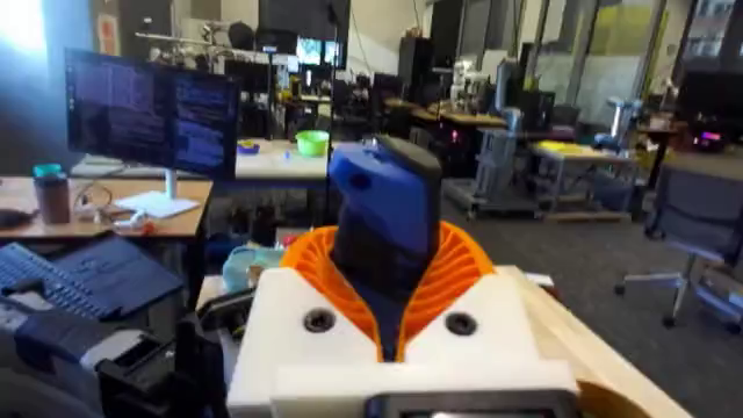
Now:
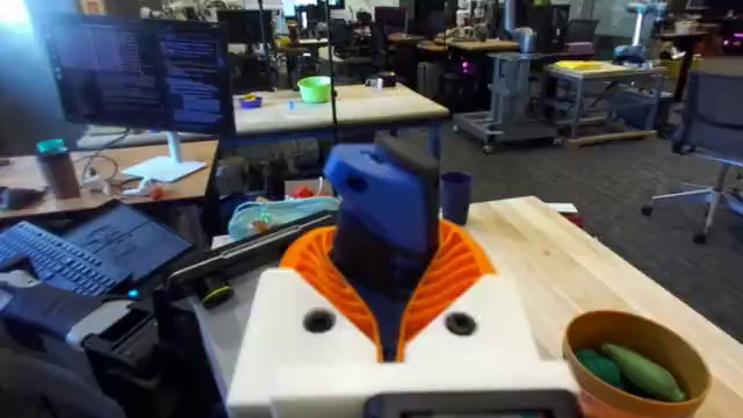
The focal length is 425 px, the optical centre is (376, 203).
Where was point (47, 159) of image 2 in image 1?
[43, 183]
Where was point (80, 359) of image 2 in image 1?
[91, 383]
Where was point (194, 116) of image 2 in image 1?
[196, 158]
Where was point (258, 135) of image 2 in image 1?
[253, 180]
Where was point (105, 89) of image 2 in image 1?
[114, 124]
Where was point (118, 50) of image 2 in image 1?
[134, 90]
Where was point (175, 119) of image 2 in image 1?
[178, 158]
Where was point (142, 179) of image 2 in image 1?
[135, 212]
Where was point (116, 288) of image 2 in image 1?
[106, 318]
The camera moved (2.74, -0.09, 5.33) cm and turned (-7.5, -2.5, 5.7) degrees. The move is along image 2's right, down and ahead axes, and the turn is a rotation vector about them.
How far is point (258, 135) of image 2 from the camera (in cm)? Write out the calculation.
Same point in image 1: (253, 180)
Lens distortion: small
Corrected for the turn = (253, 180) rotated by (7.5, 2.5, -5.7) degrees = (267, 136)
Disparity in x = 267 - 258 = 9 px, too small to triangulate
Estimated depth ≈ 203.7 cm
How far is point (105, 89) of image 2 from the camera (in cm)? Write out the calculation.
Same point in image 1: (114, 124)
Lens distortion: small
Corrected for the turn = (114, 124) rotated by (7.5, 2.5, -5.7) degrees = (123, 94)
Disparity in x = 123 - 105 = 18 px
Pixels from centre = 123 - 376 = -253 px
Depth = (focal length * move right - pixels from centre * move ahead) / disparity = (425 * 2.74 - (-253) * 5.33) / 18 = (1164.5 - (-1348.49)) / 18 = 2512.99 / 18 = 139.6 cm
